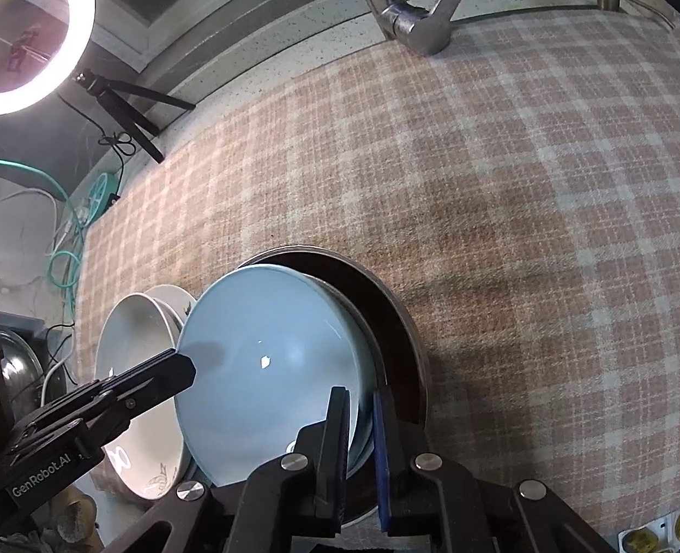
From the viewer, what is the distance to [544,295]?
174mm

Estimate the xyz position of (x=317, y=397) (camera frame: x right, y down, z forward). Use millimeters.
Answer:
(-10, 52, 140)

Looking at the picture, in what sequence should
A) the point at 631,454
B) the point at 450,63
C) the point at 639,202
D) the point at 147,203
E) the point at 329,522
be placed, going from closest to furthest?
the point at 329,522
the point at 631,454
the point at 639,202
the point at 450,63
the point at 147,203

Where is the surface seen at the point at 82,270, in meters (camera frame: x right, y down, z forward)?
(-0.440, -0.022, 0.453)

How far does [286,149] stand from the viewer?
0.289 meters

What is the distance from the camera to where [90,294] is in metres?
0.421

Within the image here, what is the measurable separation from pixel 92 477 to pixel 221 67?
65.7 cm

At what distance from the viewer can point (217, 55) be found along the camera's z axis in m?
0.403

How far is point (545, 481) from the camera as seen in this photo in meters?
0.146

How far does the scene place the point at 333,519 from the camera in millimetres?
60

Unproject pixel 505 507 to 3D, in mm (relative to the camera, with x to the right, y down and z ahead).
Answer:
(38, 52, 57)

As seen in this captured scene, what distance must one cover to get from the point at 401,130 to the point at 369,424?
0.700 feet

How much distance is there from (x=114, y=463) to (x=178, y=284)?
196 mm

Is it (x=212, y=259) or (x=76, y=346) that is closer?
(x=212, y=259)

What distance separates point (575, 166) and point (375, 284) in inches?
6.62

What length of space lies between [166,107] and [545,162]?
1.791 feet

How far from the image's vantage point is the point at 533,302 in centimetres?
17.6

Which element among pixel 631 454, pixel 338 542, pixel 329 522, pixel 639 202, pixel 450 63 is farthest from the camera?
pixel 450 63

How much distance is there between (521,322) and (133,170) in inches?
25.14

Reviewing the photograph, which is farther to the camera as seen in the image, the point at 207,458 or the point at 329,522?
the point at 207,458

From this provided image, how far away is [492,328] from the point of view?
7.19 inches

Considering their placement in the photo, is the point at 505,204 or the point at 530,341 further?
the point at 505,204

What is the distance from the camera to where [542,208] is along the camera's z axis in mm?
185
